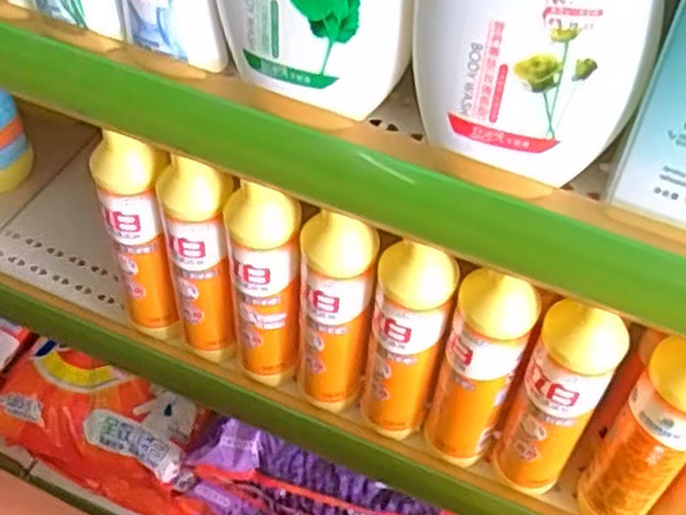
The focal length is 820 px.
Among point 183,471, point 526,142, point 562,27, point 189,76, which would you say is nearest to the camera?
point 562,27

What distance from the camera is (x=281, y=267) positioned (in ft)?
1.92

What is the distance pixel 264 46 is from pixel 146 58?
0.08 meters

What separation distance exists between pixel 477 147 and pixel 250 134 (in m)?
0.13

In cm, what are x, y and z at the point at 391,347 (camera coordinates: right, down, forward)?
(3.4, 6.2, 57.4)

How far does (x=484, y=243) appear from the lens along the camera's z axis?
0.43 metres

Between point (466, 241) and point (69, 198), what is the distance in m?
0.59

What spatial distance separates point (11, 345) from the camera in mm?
991

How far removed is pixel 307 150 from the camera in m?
0.44

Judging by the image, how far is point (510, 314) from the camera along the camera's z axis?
1.710ft

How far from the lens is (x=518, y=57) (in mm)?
362

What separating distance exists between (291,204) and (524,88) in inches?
8.87

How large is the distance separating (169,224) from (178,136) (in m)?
0.13

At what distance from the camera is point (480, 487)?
0.65 meters

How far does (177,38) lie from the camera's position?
448 mm

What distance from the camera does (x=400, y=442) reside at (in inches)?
26.21

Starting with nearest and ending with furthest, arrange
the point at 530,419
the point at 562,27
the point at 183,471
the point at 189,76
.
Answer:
the point at 562,27, the point at 189,76, the point at 530,419, the point at 183,471

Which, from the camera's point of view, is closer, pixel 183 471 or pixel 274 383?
pixel 274 383

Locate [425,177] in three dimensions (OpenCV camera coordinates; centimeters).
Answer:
(4.2, -4.1, 42.1)

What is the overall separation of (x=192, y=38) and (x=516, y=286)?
24.5 centimetres

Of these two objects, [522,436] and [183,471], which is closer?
[522,436]

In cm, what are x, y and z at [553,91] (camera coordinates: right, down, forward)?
(9.5, -7.5, 36.9)

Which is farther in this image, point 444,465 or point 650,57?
point 444,465
